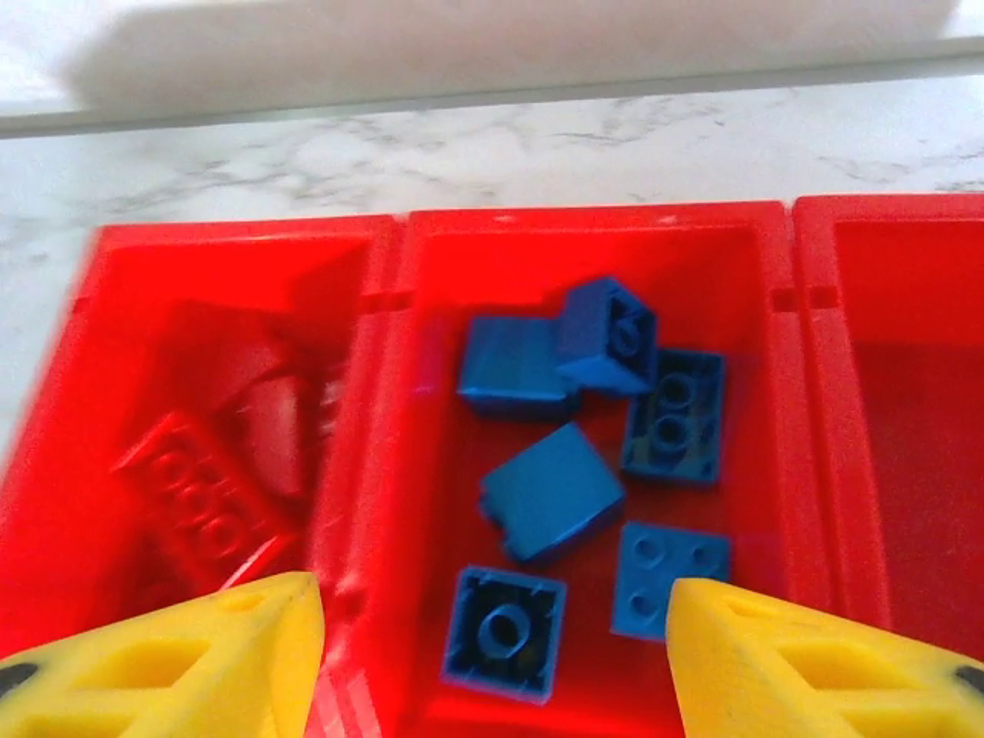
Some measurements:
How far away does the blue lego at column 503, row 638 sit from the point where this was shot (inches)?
7.1in
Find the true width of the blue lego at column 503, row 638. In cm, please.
3.2cm
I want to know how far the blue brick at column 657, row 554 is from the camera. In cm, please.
18.0cm
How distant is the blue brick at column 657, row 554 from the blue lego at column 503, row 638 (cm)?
5.2cm
